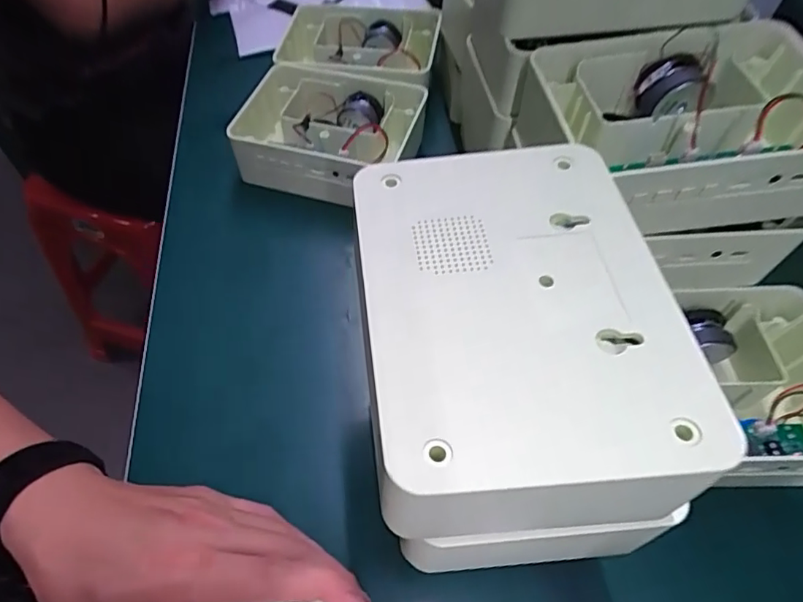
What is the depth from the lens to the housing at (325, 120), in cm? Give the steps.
Edge pixels: (229, 123), (415, 155)
True size across the line of sight ≈ 16.3 cm
Size in pixels = √((415 - 229)² + (155 - 123)²) = 189 px
Focal length ≈ 540 px
Depth = focal length × true size / size in pixels = 540 × 16.3 / 189 = 46.6 cm
